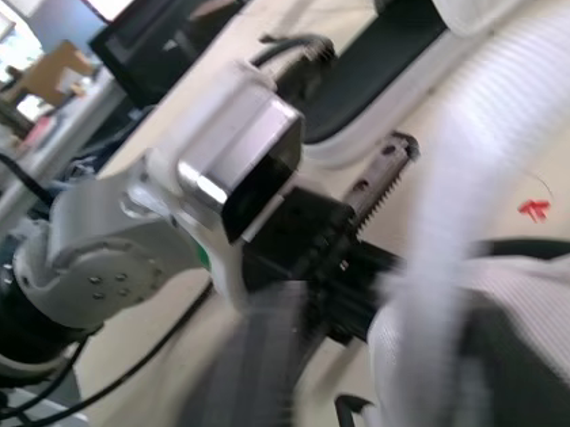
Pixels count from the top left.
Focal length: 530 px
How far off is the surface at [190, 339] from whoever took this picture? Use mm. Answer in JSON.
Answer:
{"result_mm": 335}
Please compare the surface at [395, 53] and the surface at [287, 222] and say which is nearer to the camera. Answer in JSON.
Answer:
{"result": "surface at [287, 222]"}
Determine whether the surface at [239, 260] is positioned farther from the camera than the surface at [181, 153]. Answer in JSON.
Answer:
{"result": true}
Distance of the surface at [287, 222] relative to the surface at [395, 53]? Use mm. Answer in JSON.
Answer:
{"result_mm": 191}
